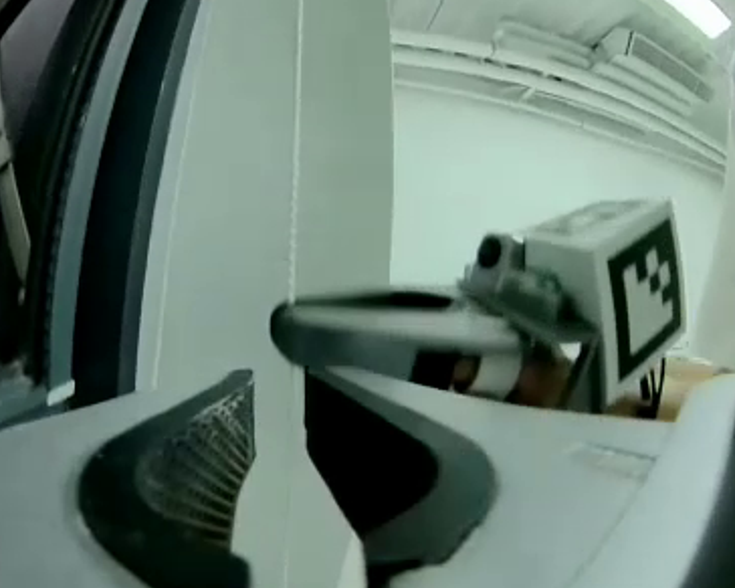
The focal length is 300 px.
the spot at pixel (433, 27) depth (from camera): 1.579 metres.
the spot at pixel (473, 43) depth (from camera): 1.391 metres.
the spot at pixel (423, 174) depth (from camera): 1.860 metres.
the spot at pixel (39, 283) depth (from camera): 0.144 metres.
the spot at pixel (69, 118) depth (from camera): 0.134 metres.
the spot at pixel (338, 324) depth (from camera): 0.129 metres.
